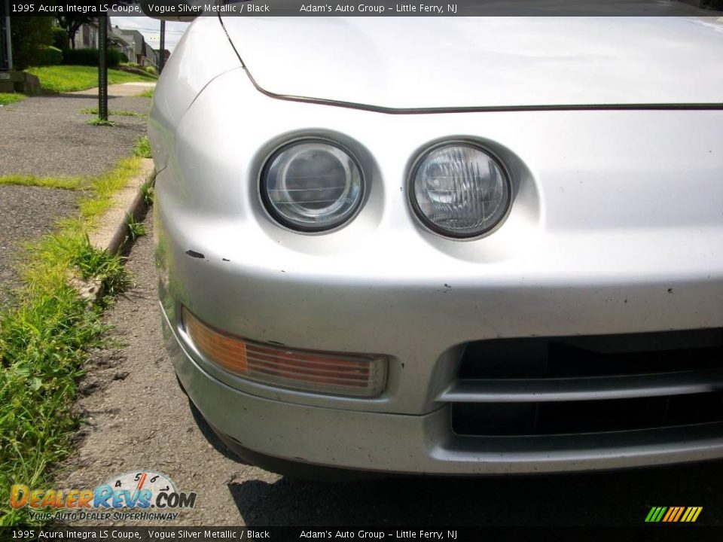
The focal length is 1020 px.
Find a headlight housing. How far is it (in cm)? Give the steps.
Position in the image: (312, 185)
Endpoints: (260, 185), (364, 186)
Size in the image = √((364 - 260)² + (186 - 185)²) = 104 px
Physical size ≈ 12.5 cm
Depth = focal length · physical size / size in the image = 1020 · 12.5 / 104 = 122.6 cm
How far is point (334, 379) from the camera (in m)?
1.22
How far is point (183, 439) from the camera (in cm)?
142.9
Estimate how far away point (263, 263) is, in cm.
120.6
